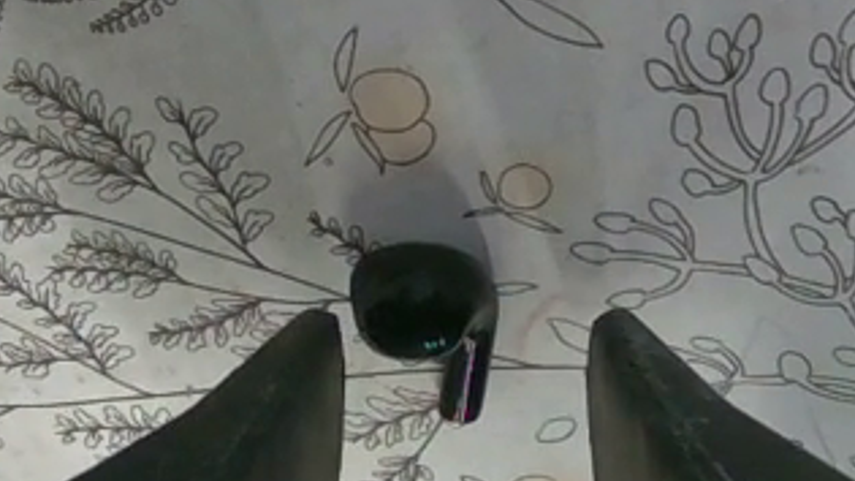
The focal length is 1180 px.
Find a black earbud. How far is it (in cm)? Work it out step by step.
Position in the image: (422, 294)
Edge pixels: (362, 332), (492, 332)
Span in the image = 492 − 362 = 130 px
Actual span ≈ 1.7 cm
Depth = focal length × actual span / span in the image = 1180 × 1.7 / 130 = 15.4 cm
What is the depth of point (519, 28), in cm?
13.7
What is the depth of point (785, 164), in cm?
14.5
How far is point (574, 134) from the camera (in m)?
0.144
